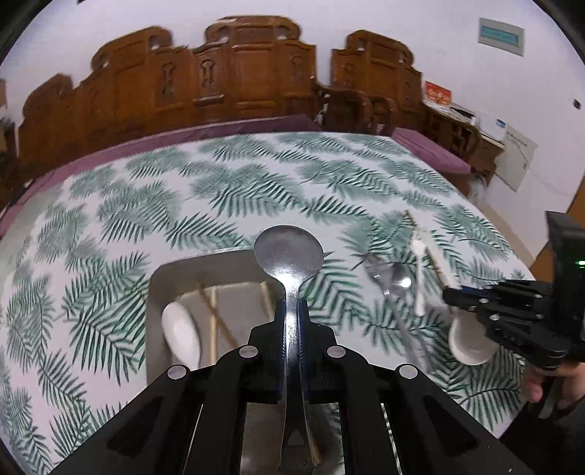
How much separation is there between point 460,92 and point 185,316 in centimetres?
227.2

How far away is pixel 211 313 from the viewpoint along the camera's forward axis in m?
0.220

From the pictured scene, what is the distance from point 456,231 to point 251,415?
0.440m

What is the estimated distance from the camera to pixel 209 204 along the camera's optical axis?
0.363 metres

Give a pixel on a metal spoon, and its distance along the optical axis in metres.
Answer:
(288,252), 0.143 metres

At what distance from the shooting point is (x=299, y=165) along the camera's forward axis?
0.479 metres

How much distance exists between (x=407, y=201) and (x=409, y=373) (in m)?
0.415

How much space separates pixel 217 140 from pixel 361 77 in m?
1.112

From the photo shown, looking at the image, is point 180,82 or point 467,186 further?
point 467,186

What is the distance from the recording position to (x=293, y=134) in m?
0.638

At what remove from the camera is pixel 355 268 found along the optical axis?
283 millimetres

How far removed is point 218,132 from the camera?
0.962 m

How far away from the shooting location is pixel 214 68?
0.943 m

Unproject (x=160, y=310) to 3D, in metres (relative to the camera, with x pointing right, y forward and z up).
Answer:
(-0.130, 0.192, -0.070)

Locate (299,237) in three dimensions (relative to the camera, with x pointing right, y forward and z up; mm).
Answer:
(4, 149, 0)

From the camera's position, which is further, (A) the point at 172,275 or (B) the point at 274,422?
(A) the point at 172,275

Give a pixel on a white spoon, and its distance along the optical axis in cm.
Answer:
[181,336], 18.5 cm

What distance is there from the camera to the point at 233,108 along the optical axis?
108.2 centimetres

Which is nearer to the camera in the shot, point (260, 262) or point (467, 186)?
point (260, 262)
